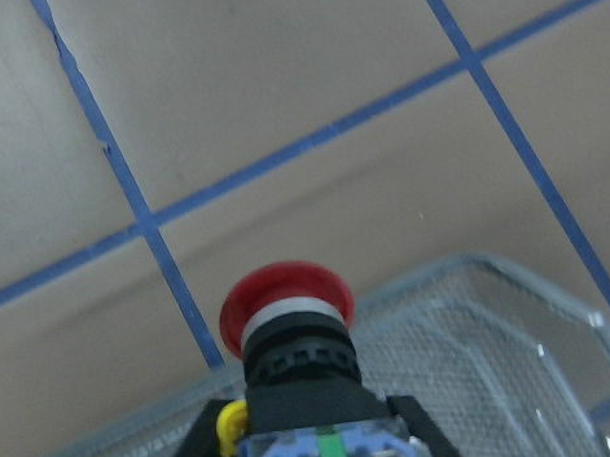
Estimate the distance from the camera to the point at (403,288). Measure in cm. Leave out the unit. 38.0
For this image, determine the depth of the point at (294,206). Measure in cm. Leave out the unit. 38.3
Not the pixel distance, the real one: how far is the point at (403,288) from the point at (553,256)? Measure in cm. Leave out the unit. 9.7
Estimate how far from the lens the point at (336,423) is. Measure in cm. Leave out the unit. 12.7
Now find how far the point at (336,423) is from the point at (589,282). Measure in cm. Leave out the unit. 31.1
